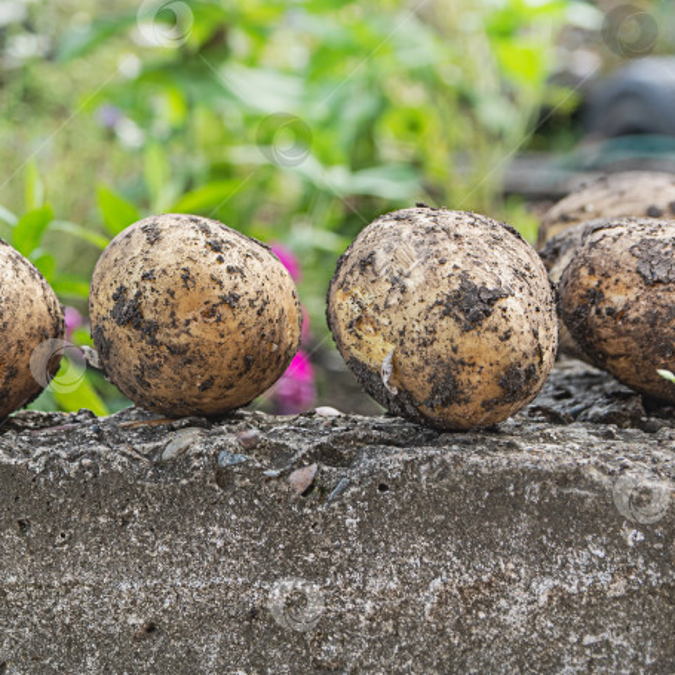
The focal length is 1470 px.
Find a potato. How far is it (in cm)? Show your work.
Position in the image: (445, 316)
Opposite edges: (347, 248), (540, 387)
Size in pixels = sqrt((540 - 347)**2 + (387 - 248)**2) = 238 px
Physical size ~ 8.0 cm
Distance from the camera = focal length * physical size / size in pixels = 1470 * 8.0 / 238 = 49.4 cm
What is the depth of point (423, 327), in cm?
48.5
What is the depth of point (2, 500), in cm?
50.2
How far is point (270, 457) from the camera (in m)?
0.500
